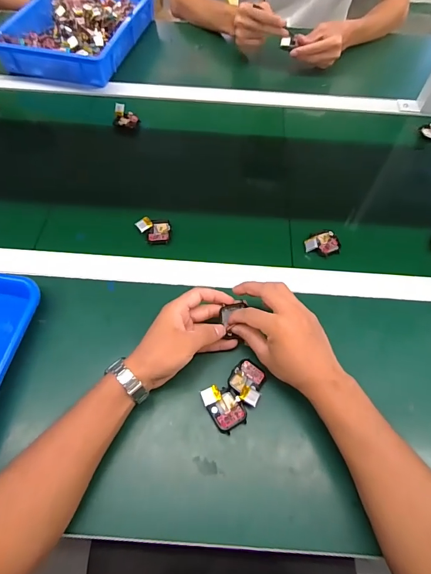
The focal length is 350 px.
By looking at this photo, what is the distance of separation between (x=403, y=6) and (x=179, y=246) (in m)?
0.785

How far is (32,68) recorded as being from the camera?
2.359 ft

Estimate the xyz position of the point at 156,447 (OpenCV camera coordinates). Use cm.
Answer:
(-6.5, 17.8, 39.2)

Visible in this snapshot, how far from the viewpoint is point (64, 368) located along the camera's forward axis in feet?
1.483

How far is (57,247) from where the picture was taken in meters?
0.521

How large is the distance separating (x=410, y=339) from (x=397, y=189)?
548mm

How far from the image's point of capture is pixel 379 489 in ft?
1.087

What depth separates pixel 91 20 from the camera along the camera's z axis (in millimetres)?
734

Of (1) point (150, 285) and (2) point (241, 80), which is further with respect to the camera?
(2) point (241, 80)

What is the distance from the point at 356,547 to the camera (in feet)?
1.132

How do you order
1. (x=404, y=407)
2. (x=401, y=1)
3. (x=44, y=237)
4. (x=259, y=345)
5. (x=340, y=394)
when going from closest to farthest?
(x=340, y=394), (x=259, y=345), (x=404, y=407), (x=44, y=237), (x=401, y=1)

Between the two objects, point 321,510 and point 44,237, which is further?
point 44,237

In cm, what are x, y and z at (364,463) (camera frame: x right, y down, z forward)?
(14.5, 17.2, 34.2)

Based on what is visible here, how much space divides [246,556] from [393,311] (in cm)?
42.8

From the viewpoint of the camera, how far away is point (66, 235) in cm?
52.5

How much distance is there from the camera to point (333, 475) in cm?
37.4

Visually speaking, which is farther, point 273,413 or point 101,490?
point 273,413

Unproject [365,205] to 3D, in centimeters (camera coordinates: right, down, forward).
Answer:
(40.5, -22.0, 95.4)

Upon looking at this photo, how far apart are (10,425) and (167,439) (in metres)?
0.181

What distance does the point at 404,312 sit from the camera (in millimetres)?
484

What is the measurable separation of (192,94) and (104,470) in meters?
0.773

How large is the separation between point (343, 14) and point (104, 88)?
27.53 inches

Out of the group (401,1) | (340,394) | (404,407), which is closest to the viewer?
(340,394)
